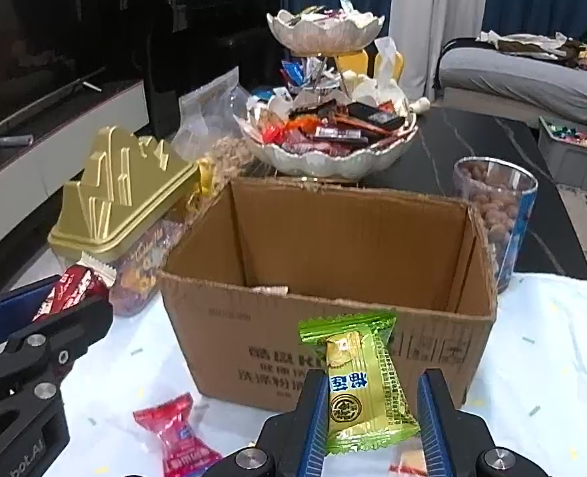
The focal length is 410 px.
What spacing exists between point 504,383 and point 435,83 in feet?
6.224

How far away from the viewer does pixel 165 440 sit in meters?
0.301

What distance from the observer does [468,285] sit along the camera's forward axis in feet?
1.064

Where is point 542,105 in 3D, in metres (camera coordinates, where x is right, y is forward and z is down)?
(1.113, 1.580, -0.648)

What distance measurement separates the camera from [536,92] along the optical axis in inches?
61.13

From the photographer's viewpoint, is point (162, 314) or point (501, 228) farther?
point (162, 314)

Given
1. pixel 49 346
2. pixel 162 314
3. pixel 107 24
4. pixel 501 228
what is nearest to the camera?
pixel 49 346

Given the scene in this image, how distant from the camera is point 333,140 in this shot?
1.860 feet

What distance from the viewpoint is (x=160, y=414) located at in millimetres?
315

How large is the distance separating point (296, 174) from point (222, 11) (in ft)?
5.840

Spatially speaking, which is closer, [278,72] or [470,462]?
[470,462]

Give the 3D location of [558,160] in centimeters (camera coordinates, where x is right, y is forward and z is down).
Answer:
(108.6, 143.7, -35.3)

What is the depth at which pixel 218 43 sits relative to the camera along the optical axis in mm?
1914

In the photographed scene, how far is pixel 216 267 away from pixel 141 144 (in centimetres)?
20.7

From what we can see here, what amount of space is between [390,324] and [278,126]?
1.698 ft

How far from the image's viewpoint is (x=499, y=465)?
6.3 cm

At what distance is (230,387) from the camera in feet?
1.100

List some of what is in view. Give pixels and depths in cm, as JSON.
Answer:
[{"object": "cardboard box", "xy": [268, 340], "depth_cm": 27.9}, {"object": "cloth", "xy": [542, 379], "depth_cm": 33.8}, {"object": "green-and-yellow snack packet", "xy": [362, 386], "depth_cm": 11.2}]
